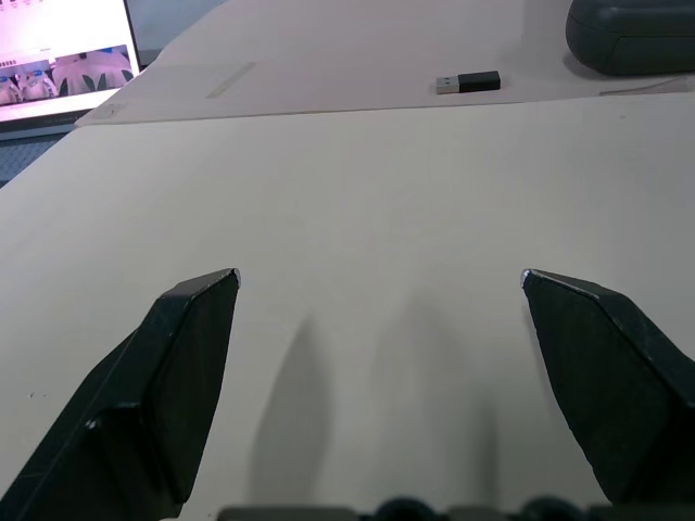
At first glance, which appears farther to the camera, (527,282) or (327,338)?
(327,338)

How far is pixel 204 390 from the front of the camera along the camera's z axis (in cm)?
7.8

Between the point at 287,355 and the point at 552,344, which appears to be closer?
the point at 552,344

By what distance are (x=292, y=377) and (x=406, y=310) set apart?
0.135ft

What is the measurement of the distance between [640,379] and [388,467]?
6.2 cm

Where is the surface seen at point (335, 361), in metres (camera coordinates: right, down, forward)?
(-0.004, 0.030, 0.130)

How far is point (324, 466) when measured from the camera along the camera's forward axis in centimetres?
10.8

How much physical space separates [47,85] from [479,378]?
105.7 cm

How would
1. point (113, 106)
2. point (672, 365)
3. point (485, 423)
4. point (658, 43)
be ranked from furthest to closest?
point (113, 106) → point (658, 43) → point (485, 423) → point (672, 365)

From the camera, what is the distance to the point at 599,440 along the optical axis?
0.073 metres

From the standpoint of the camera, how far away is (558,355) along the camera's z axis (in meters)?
0.087

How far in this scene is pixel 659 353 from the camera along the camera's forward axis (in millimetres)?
64

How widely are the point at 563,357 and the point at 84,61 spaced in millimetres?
1019

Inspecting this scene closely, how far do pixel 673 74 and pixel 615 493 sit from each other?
236 millimetres

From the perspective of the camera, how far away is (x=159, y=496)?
2.62 inches

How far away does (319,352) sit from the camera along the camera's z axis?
0.133 meters

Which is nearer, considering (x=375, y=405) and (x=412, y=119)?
(x=375, y=405)

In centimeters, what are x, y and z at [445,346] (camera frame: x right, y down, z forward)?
(2.9, 2.4, 12.5)

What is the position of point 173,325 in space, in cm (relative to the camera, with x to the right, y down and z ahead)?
(-2.8, 1.0, 6.8)

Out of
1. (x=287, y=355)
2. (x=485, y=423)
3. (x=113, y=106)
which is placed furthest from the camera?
(x=113, y=106)

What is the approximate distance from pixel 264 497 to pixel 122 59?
3.053ft

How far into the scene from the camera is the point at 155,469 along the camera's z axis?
0.063 m

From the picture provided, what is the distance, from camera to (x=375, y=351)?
5.11 inches
